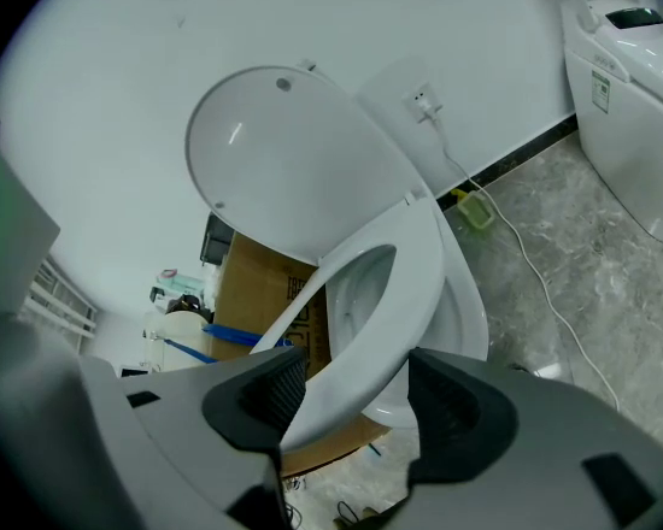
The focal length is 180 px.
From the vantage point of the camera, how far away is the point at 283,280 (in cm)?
58.0

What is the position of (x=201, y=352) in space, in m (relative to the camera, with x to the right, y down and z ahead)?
(-0.345, 0.228, 0.413)

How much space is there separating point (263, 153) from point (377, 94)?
1.130ft

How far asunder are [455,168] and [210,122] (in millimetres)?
717

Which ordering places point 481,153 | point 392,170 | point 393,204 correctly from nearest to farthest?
point 392,170 → point 393,204 → point 481,153

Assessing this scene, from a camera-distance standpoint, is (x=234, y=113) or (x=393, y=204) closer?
(x=234, y=113)

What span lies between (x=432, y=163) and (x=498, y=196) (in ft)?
1.05

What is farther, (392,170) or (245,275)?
(245,275)

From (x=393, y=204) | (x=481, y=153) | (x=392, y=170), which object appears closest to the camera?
(x=392, y=170)

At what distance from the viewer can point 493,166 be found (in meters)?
0.48

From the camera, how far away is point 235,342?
399 mm

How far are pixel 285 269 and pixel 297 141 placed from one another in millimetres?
412

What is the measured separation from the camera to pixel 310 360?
51.0 cm

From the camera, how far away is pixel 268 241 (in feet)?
1.50

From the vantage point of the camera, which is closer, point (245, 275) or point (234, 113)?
point (234, 113)

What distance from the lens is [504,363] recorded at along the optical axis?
37.8 cm

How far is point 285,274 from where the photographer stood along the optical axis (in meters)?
0.59

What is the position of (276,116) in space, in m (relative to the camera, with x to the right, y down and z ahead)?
(-0.089, -0.221, 0.226)

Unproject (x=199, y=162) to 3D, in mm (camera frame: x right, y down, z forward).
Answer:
(-255, -190, 284)

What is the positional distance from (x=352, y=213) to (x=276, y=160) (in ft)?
0.61

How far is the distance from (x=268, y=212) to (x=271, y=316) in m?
0.28

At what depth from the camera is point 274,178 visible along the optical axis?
1.047ft

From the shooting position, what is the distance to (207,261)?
648 millimetres
